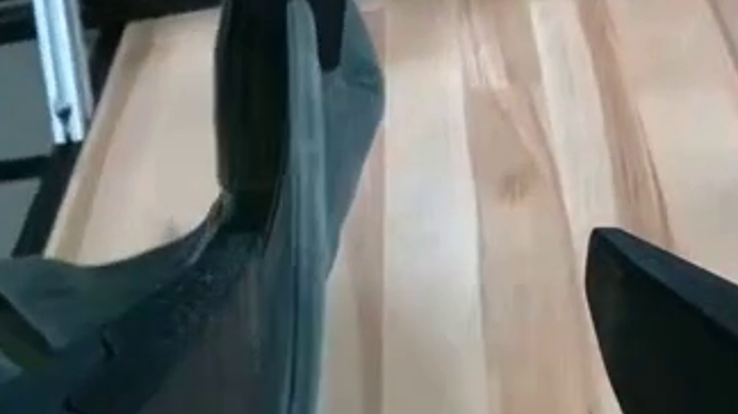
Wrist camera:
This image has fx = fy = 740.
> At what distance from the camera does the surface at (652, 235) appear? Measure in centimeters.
The depth is 33.3cm.
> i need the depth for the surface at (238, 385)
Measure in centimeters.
Roughly 9.2cm.
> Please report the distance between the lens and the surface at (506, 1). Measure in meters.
I'd estimate 0.448m.
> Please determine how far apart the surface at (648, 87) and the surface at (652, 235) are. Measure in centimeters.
Around 9.2cm.
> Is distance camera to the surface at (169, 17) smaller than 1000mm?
Yes.
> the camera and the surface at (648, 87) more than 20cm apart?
Yes.
